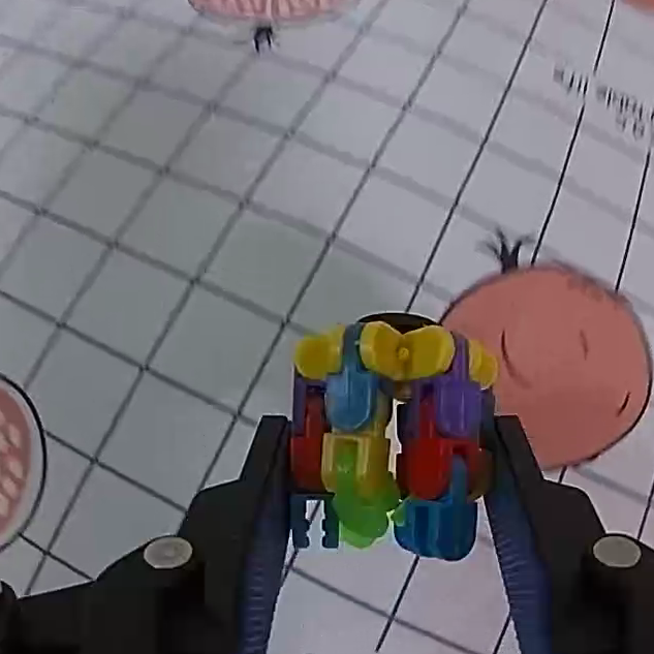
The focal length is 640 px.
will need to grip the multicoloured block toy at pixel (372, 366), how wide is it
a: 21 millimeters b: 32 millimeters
b: 32 millimeters
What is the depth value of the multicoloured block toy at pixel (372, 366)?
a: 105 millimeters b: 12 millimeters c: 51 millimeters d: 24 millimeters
a: 105 millimeters
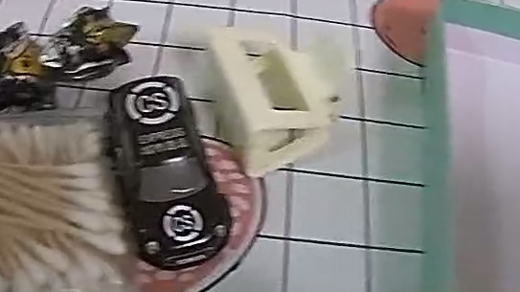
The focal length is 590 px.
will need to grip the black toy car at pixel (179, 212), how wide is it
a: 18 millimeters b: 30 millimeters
b: 30 millimeters
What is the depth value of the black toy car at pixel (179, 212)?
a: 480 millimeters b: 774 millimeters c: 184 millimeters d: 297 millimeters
c: 184 millimeters
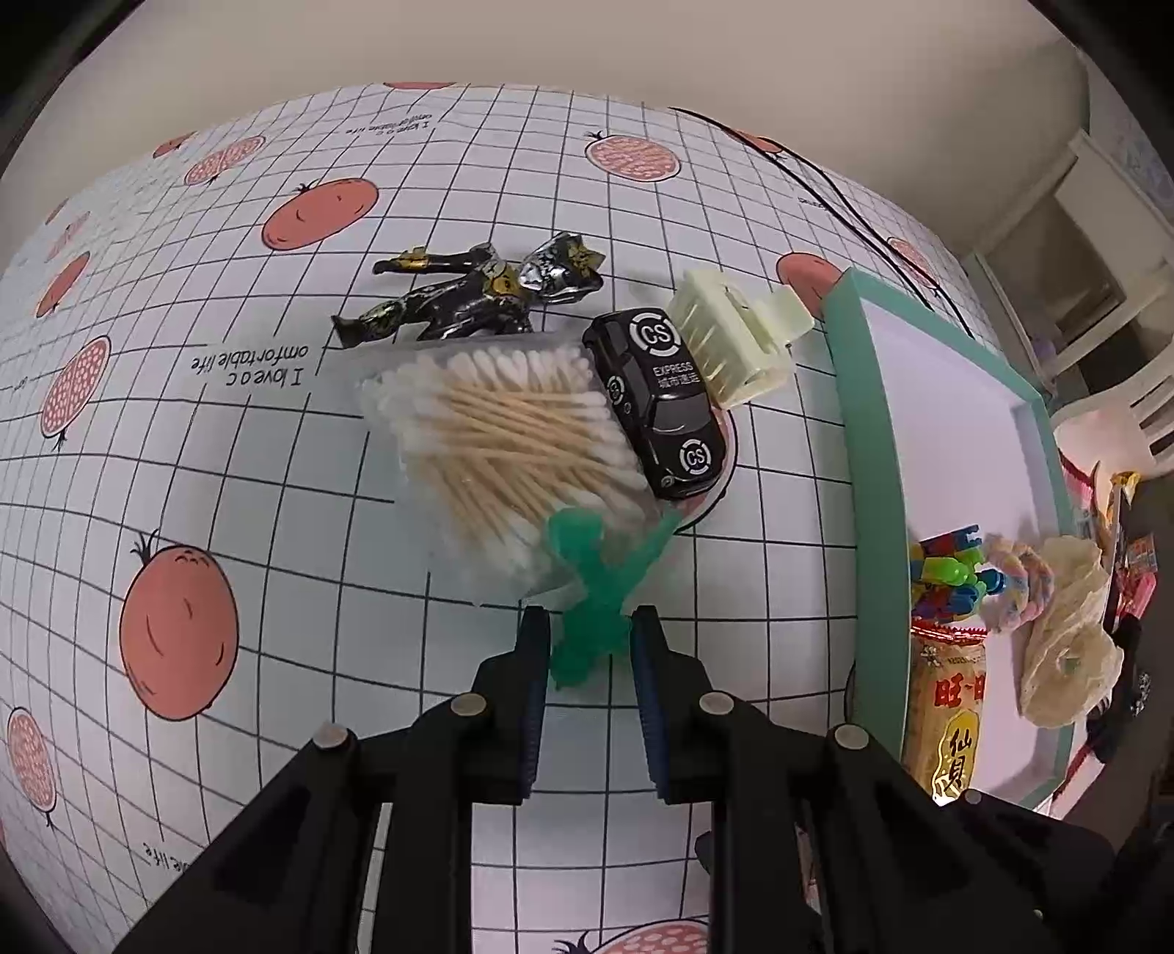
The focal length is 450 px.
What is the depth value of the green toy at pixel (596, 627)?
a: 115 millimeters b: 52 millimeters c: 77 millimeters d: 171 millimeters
a: 115 millimeters
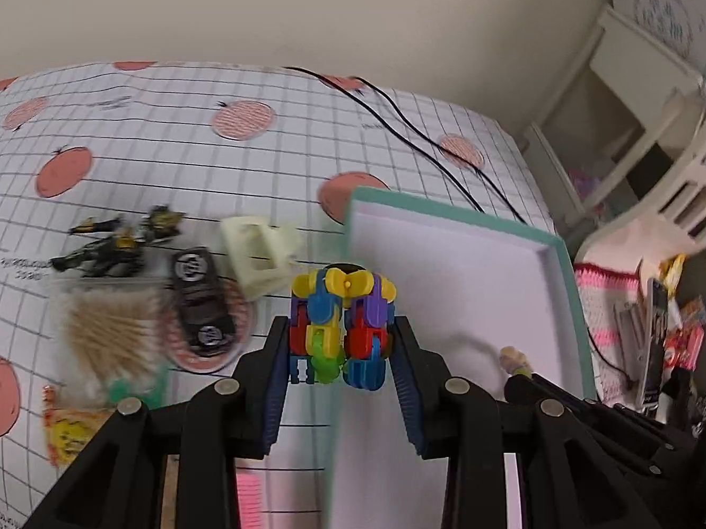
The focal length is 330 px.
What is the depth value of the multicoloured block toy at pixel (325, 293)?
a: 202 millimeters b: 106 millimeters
b: 106 millimeters
